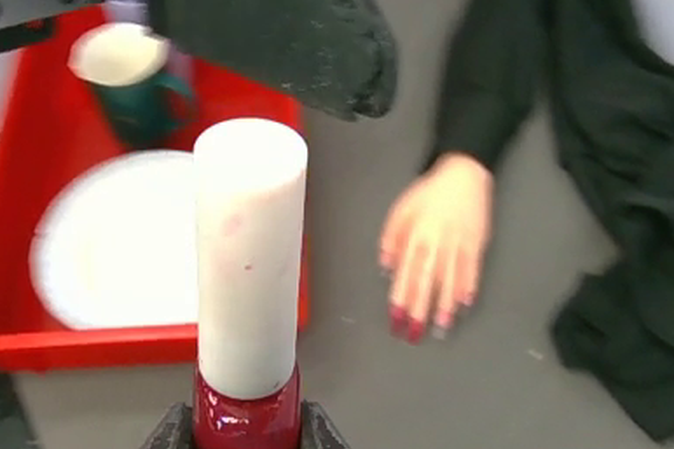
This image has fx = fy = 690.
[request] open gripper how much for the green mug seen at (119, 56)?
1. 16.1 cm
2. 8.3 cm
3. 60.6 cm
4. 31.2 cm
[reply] 2
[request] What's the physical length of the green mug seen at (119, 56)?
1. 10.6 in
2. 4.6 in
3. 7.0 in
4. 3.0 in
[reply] 2
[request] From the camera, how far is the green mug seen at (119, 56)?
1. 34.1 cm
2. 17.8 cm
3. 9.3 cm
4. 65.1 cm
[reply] 4
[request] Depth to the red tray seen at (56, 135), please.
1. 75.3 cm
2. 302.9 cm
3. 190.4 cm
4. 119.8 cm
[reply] 1
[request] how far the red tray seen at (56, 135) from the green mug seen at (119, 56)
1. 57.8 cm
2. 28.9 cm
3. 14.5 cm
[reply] 3
